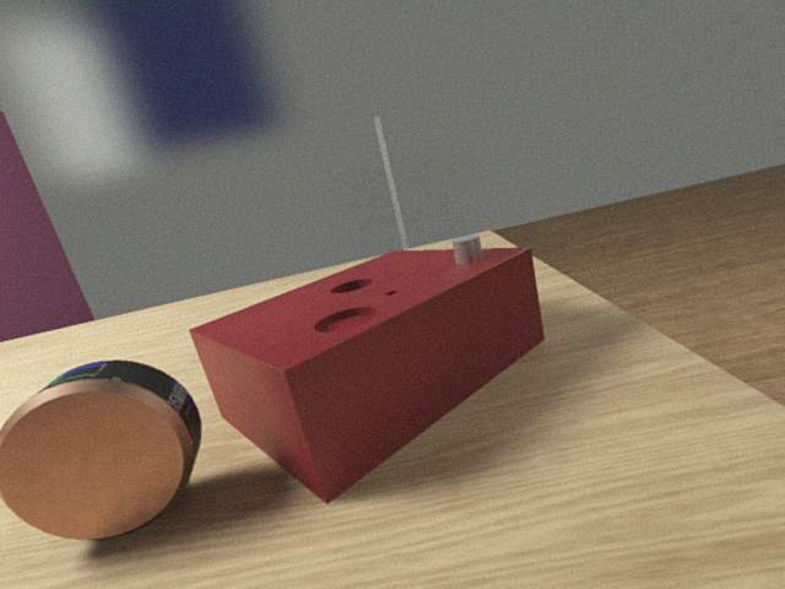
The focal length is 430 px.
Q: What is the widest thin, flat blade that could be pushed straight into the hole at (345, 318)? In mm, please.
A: 37
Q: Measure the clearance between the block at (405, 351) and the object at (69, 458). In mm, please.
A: 24
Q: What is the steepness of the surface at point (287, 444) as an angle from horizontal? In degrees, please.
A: 90
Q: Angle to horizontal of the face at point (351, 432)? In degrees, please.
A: 90
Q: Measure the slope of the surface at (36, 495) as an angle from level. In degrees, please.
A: 90
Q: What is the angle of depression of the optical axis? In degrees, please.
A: 15
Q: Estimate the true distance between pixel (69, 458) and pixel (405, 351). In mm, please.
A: 167
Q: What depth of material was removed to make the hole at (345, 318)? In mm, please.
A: 5
